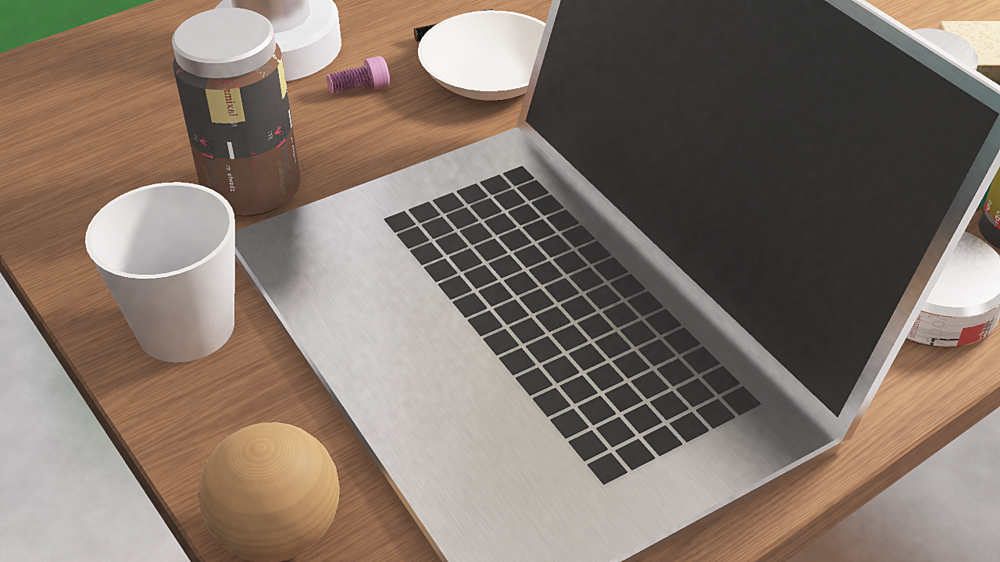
Along the camera's viewing axis, the bowl near column 483, row 53 is 100.5 cm out.
From where the picture was taken, the ball near column 269, row 492 is about 61.1 cm away.
The estimated distance from the bowl near column 483, row 53 to the bolt near column 361, row 76 is 10.7 cm.
The depth at pixel column 393, row 226 is 83.6 cm.
From where the picture was taken, the bolt near column 361, row 76 is about 96.1 cm away.
Along the camera's viewing axis, the jar near column 237, row 108 is 79.6 cm out.
In camera coordinates, pixel column 917, row 42 has a depth of 62.5 cm.
